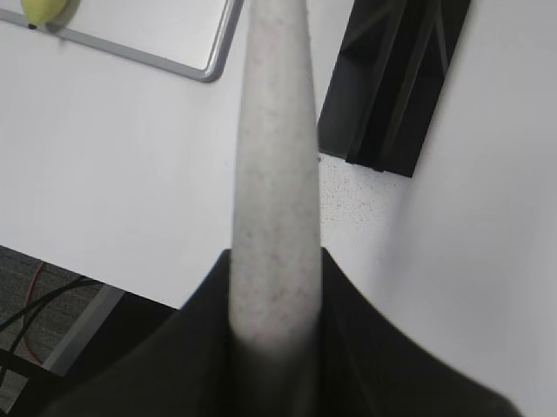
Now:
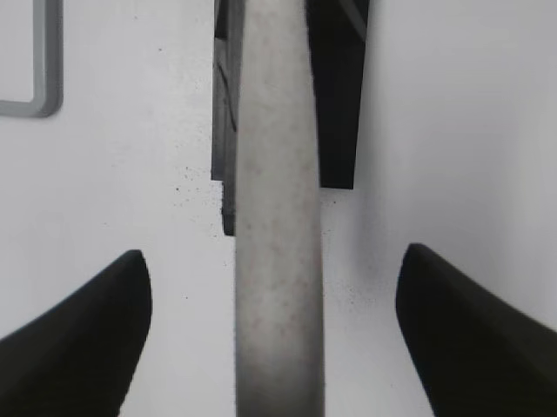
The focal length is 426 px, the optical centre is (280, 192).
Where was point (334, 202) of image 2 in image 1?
[395, 184]
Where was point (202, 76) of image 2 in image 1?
[321, 74]
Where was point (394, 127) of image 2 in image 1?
[453, 138]
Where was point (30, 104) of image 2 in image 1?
[199, 70]
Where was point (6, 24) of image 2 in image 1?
[197, 13]
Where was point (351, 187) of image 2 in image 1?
[410, 176]
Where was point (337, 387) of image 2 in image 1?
hidden
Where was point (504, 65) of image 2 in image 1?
[544, 109]
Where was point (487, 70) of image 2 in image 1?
[531, 111]
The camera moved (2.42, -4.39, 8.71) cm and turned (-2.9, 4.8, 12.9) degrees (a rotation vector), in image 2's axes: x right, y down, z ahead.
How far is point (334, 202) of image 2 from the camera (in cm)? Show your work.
In image 1: (395, 184)
Lens distortion: small
Without the rotation = (395, 184) rotated by (2.9, -4.8, -12.9) degrees = (351, 142)
Shift in y = 142 - 202 = -60 px
Pixels from centre = 142 - 192 = -50 px
Depth = (focal length · move down - pixels from centre · move ahead) / shift = (426 · (-4.39) - (-50) · 8.71) / (-60) = (-1870.14 - (-435.5)) / (-60) = -1434.64 / (-60) = 23.9 cm
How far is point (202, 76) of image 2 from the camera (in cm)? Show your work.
In image 1: (321, 74)
Lens distortion: small
Without the rotation = (321, 74) rotated by (2.9, -4.8, -12.9) degrees = (256, 49)
Shift in x = 256 - 202 = 54 px
Pixels from centre = 256 - 280 = -24 px
Depth = (focal length · move right - pixels from centre · move ahead) / shift = (426 · 2.42 - (-24) · 8.71) / 54 = (1030.92 - (-209.04)) / 54 = 1239.96 / 54 = 23.0 cm
